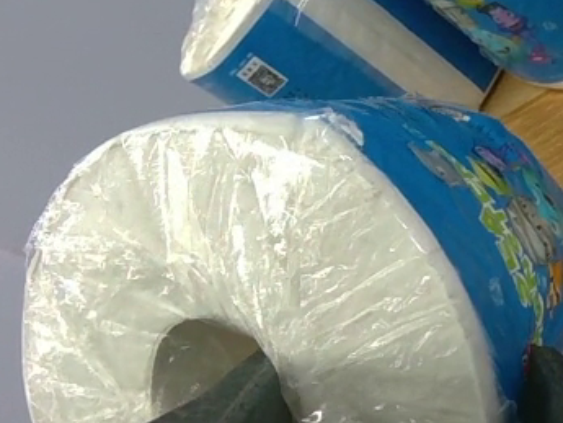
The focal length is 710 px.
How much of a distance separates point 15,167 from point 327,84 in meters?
0.553

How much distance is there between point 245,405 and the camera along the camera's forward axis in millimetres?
104

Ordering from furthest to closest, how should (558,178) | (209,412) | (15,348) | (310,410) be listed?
(15,348) > (558,178) > (310,410) > (209,412)

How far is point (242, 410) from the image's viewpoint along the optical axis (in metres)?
0.102

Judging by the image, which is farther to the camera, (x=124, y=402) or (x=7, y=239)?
(x=7, y=239)

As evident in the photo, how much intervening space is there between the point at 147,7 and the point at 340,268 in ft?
1.624

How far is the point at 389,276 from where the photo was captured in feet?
0.373

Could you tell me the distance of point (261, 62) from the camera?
0.904 ft

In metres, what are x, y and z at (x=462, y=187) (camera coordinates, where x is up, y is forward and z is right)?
(0.005, 0.129, 0.034)

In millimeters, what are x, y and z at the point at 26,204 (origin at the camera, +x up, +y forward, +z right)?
(4, 807, -258)

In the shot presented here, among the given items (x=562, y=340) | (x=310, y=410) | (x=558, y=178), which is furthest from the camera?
(x=558, y=178)

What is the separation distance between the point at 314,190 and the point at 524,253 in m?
0.046

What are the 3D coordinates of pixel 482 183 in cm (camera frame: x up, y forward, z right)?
(0.6, 13.8, 4.0)

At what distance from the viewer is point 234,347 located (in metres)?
0.143

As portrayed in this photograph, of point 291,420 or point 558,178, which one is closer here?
point 291,420

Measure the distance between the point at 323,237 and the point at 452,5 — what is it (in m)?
0.149

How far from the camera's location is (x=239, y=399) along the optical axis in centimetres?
10.6

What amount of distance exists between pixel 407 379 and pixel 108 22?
20.96 inches

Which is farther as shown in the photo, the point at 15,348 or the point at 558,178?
the point at 15,348

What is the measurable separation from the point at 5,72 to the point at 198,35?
41.3 centimetres

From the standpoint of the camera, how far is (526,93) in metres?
0.273

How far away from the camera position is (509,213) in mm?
138

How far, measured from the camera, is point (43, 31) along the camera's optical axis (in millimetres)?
618
